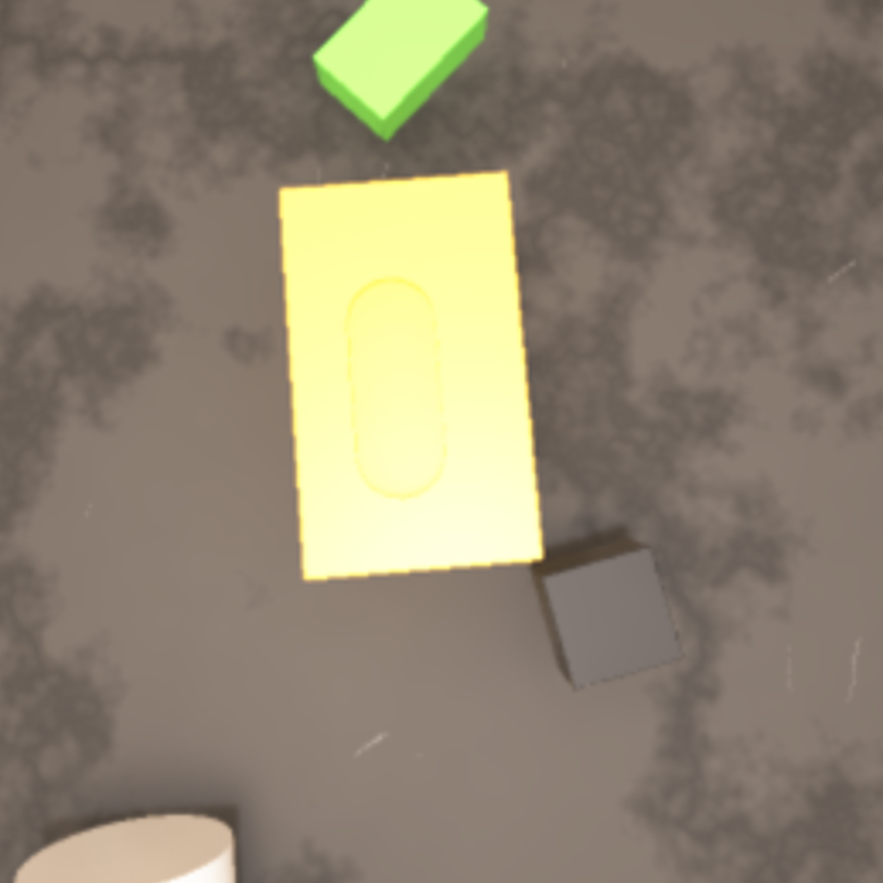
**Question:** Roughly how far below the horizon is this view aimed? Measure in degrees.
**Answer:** About 88 degrees.

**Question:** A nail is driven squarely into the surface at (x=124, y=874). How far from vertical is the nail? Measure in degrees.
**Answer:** About 90 degrees.

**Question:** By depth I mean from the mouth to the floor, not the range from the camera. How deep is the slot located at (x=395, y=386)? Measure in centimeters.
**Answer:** About 0.5 cm.

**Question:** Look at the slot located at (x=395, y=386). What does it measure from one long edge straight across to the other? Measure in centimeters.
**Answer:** About 2.4 cm.

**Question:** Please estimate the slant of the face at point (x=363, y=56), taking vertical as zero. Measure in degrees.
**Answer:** About 90 degrees.

